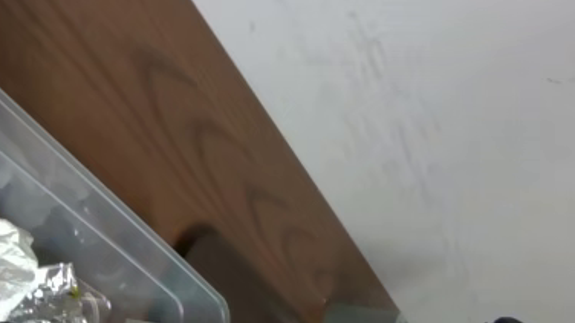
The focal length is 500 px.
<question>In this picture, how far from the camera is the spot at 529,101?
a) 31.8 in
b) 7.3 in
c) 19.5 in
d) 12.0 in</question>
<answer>c</answer>
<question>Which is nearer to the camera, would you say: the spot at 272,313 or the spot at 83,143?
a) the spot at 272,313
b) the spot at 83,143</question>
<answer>b</answer>
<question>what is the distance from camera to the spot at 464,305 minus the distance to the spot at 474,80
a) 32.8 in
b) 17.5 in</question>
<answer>b</answer>
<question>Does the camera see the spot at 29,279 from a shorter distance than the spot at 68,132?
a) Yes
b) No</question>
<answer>a</answer>
